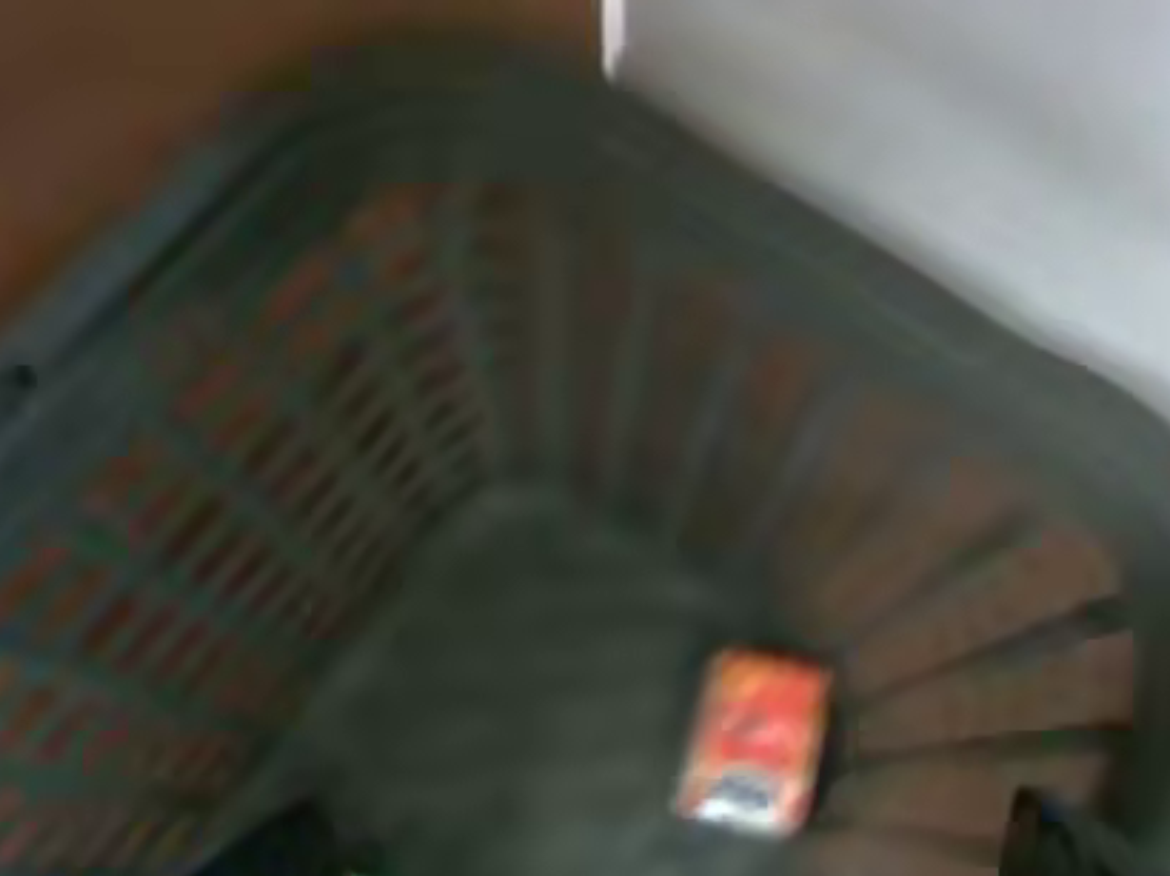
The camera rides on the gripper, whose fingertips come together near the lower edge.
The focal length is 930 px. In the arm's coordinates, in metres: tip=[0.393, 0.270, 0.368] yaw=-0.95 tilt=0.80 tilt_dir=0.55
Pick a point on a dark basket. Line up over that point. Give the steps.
Dark basket: at (192, 372)
Spot straight below the gripper: (619, 843)
Gap right in the picture ≈ -0.124 m
Gap up in the picture ≈ 0.119 m
Picture right, in the arm's axes = (cos(yaw), sin(yaw)) = (cos(-0.95), sin(-0.95)) = (0.582, -0.813)
Picture up, in the arm's axes = (-sin(yaw), cos(yaw)) = (0.813, 0.582)
Move = gap right × picture right + gap up × picture up = -0.124 × (0.582, -0.813) + 0.119 × (0.813, 0.582) = (0.025, 0.170) m
Goal = tip + move = (0.393, 0.270) + (0.025, 0.170) = (0.418, 0.440) m
Distance to move = √(0.025² + 0.170²) = 0.172 m
Lined up already (within 0.02 m)? 0.172 ≥ 0.02, so no
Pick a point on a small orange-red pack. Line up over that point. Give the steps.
Small orange-red pack: at (757, 740)
Spot straight below the gripper: (619, 843)
Gap right in the picture ≈ 0.061 m
Gap up in the picture ≈ 0.045 m
Picture right, in the arm's axes = (cos(yaw), sin(yaw)) = (cos(-0.95), sin(-0.95)) = (0.582, -0.813)
Picture up, in the arm's axes = (-sin(yaw), cos(yaw)) = (0.813, 0.582)
Move = gap right × picture right + gap up × picture up = 0.061 × (0.582, -0.813) + 0.045 × (0.813, 0.582) = (0.072, -0.023) m
Goal = tip + move = (0.393, 0.270) + (0.072, -0.023) = (0.465, 0.247) m
Distance to move = √(0.072² + (-0.023)²) = 0.076 m
Lined up already (within 0.02 m)? 0.076 ≥ 0.02, so no
